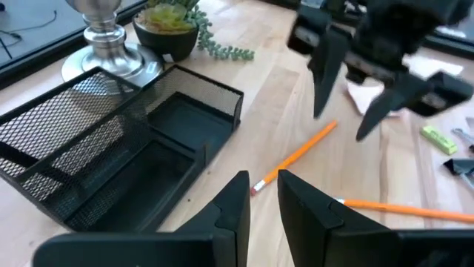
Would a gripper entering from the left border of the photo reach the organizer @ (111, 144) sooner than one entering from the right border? Yes
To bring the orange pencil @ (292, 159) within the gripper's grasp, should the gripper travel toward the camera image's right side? Yes
